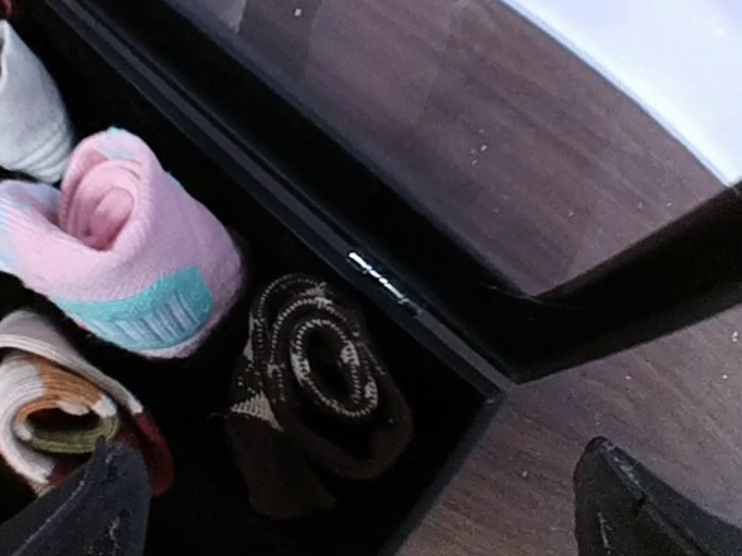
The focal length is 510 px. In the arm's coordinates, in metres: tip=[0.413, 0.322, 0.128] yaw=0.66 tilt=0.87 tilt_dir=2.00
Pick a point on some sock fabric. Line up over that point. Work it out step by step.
Sock fabric: at (136, 262)
Spot straight below the gripper: (325, 465)
Gap right in the picture ≈ -0.049 m
Gap up in the picture ≈ 0.046 m
Picture right, in the arm's axes = (cos(yaw), sin(yaw)) = (cos(0.66), sin(0.66)) = (0.790, 0.613)
Picture up, in the arm's axes = (-sin(yaw), cos(yaw)) = (-0.613, 0.790)
Move = gap right × picture right + gap up × picture up = -0.049 × (0.790, 0.613) + 0.046 × (-0.613, 0.790) = (-0.067, 0.006) m
New position = tip + move = (0.413, 0.322) + (-0.067, 0.006) = (0.346, 0.328) m
Length of the move = √((-0.067)² + 0.006²) = 0.067 m
Lined up before the move (within 0.02 m)? 0.067 ≥ 0.02, so no
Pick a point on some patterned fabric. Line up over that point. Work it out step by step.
Patterned fabric: at (42, 404)
Spot straight below the gripper: (325, 465)
Gap right in the picture ≈ -0.078 m
Gap up in the picture ≈ 0.011 m
Picture right, in the arm's axes = (cos(yaw), sin(yaw)) = (cos(0.66), sin(0.66)) = (0.790, 0.613)
Picture up, in the arm's axes = (-sin(yaw), cos(yaw)) = (-0.613, 0.790)
Move = gap right × picture right + gap up × picture up = -0.078 × (0.790, 0.613) + 0.011 × (-0.613, 0.790) = (-0.068, -0.039) m
New position = tip + move = (0.413, 0.322) + (-0.068, -0.039) = (0.345, 0.283) m
Length of the move = √((-0.068)² + (-0.039)²) = 0.078 m
Lined up before the move (within 0.02 m)? 0.078 ≥ 0.02, so no
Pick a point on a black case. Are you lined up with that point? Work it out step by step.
Black case: at (139, 68)
Spot straight below the gripper: (325, 465)
Gap right in the picture ≈ -0.072 m
Gap up in the picture ≈ 0.138 m
Picture right, in the arm's axes = (cos(yaw), sin(yaw)) = (cos(0.66), sin(0.66)) = (0.790, 0.613)
Picture up, in the arm's axes = (-sin(yaw), cos(yaw)) = (-0.613, 0.790)
Move = gap right × picture right + gap up × picture up = -0.072 × (0.790, 0.613) + 0.138 × (-0.613, 0.790) = (-0.141, 0.065) m
New position = tip + move = (0.413, 0.322) + (-0.141, 0.065) = (0.272, 0.387) m
Length of the move = √((-0.141)² + 0.065²) = 0.155 m
Lined up (within 0.02 m)? 0.155 ≥ 0.02, so no
